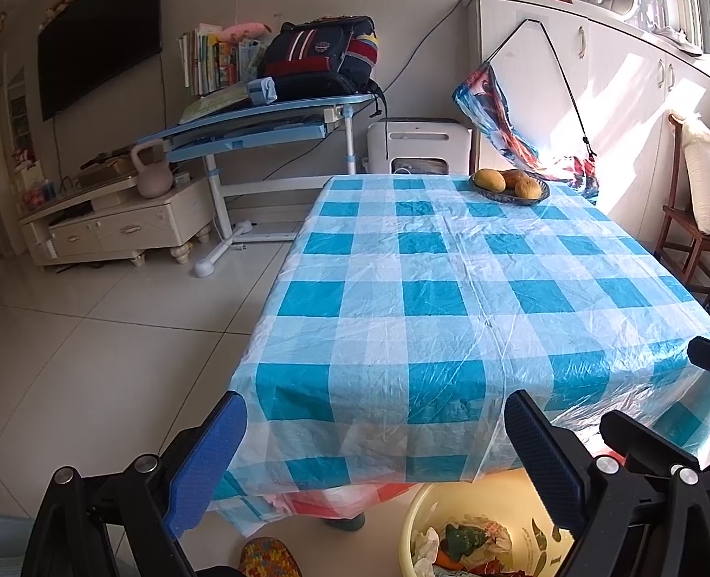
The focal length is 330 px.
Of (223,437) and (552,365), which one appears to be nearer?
(223,437)

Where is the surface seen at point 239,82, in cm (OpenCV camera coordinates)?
(-43.3, -75.7, 100.8)

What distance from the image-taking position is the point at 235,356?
866 mm

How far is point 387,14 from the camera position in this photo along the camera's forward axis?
96.9cm

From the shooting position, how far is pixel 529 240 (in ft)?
1.258

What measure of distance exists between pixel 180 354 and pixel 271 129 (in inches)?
28.00

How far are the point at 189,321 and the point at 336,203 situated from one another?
0.753 metres

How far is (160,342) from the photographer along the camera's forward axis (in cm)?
92.7

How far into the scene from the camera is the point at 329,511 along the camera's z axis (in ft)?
1.101

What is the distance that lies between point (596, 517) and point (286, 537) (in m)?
0.594

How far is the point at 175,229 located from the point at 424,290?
1.232m

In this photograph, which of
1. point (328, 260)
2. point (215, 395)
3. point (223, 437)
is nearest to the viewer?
point (223, 437)

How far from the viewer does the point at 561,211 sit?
1.503ft

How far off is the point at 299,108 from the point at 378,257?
2.317 feet

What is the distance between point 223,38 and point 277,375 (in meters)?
1.396

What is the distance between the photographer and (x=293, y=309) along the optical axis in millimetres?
294

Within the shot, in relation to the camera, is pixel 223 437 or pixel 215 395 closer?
pixel 223 437

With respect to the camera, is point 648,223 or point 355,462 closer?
point 355,462

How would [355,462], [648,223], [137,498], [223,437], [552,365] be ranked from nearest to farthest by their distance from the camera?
1. [137,498]
2. [223,437]
3. [552,365]
4. [355,462]
5. [648,223]

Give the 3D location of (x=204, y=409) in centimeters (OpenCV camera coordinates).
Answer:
(-37.0, 28.8, 71.7)

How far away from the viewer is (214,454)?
0.087m

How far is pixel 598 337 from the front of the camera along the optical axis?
8.93 inches

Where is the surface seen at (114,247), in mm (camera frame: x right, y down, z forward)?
(-1178, -210, 1312)
